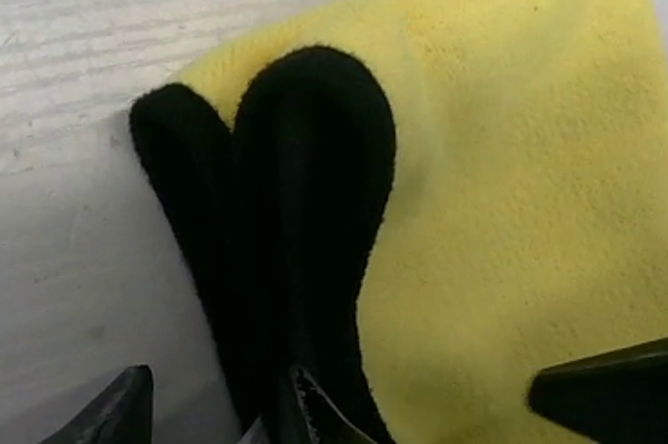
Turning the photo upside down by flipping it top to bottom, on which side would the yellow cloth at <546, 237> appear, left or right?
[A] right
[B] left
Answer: A
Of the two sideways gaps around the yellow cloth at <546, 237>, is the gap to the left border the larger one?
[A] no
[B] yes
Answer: B
